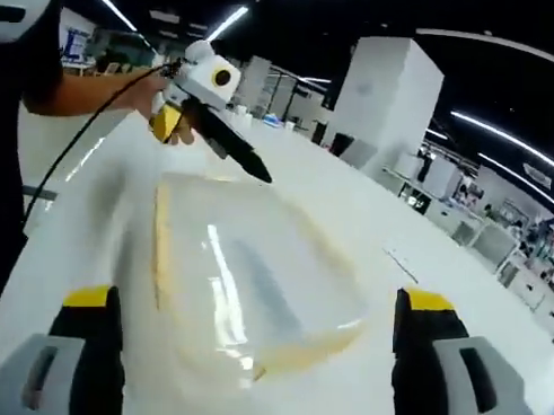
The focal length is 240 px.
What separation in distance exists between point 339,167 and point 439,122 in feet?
15.494

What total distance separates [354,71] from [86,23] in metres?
6.630

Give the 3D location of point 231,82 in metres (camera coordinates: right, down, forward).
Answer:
(-0.056, -0.160, 0.272)

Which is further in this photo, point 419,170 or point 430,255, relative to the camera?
point 419,170

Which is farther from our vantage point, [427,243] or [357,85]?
[357,85]

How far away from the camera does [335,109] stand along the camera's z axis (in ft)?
11.354

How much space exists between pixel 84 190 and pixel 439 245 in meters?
0.915

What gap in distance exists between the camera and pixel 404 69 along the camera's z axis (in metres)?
2.406

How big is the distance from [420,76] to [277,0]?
2.513m

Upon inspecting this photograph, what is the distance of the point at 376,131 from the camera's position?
9.169 feet

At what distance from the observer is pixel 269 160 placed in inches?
29.54

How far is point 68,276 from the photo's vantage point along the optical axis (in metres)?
0.140

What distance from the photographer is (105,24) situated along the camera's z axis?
355.6cm

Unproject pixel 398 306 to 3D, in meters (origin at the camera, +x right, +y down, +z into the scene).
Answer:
(0.059, 0.048, 0.096)

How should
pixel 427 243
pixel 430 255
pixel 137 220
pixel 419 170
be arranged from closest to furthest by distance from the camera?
pixel 137 220 < pixel 430 255 < pixel 427 243 < pixel 419 170

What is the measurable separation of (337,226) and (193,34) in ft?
21.386

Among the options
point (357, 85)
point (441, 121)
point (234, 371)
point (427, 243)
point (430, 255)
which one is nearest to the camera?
point (234, 371)

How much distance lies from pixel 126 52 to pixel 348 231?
6943mm

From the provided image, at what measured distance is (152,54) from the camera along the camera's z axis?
15.536 ft

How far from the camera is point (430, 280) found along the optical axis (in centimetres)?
40.6

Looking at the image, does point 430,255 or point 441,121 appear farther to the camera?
point 441,121

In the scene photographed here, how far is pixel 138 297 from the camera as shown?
168 mm

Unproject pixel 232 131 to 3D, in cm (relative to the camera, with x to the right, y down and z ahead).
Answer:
(-5.6, -9.9, 29.4)
